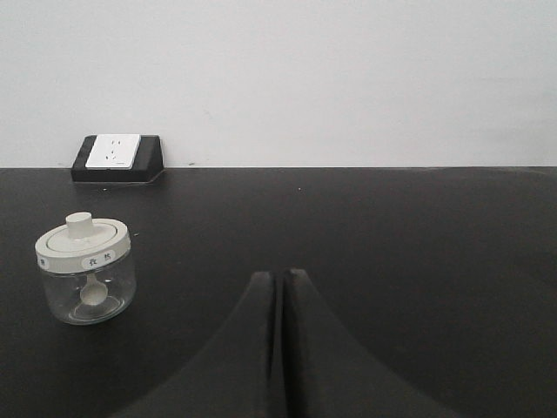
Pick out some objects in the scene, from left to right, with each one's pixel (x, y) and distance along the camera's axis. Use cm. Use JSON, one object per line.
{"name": "clear jar with white lid", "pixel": [86, 264], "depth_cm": 37.6}
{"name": "white plastic spoon", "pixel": [94, 293], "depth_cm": 39.3}
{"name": "black and white power outlet", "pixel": [104, 158], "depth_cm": 81.3}

